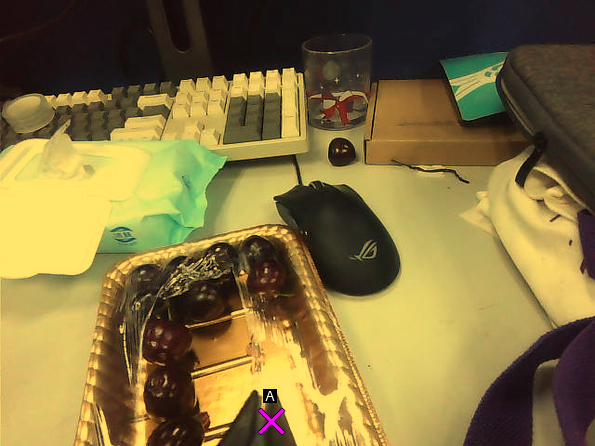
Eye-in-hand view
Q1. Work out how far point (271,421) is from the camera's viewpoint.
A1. 83 mm.

